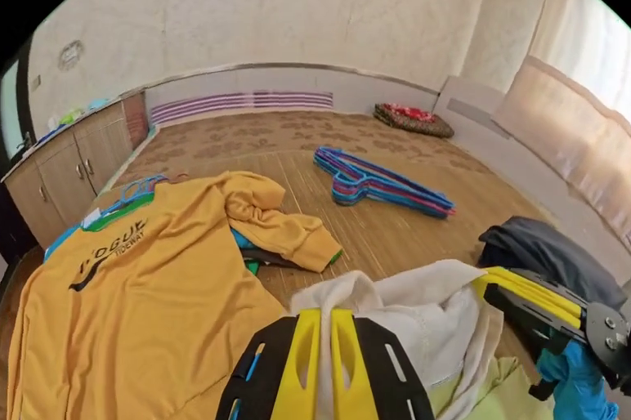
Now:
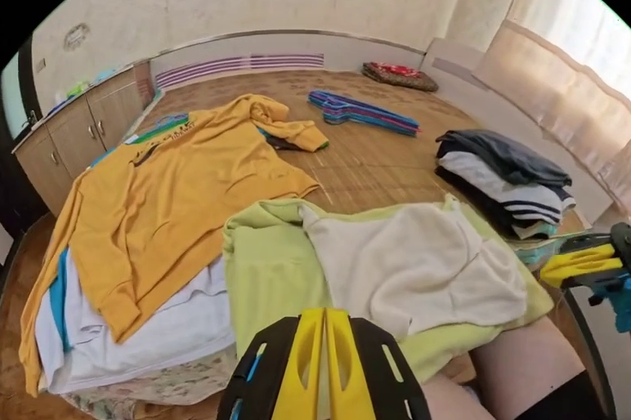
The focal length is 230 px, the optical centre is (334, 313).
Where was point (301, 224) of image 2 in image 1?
out of view
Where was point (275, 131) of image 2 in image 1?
[264, 240]
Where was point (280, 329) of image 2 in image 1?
on the gripper
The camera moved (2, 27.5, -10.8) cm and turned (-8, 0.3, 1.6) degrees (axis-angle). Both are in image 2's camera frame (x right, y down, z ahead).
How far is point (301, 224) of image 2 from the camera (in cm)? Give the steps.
Match in image 1: out of view, so can't triangulate
Depth ≈ 31.8 cm
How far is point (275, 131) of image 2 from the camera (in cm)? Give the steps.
Match in image 1: (264, 240)
Lens distortion: too large to triangulate
Depth ≈ 44.8 cm
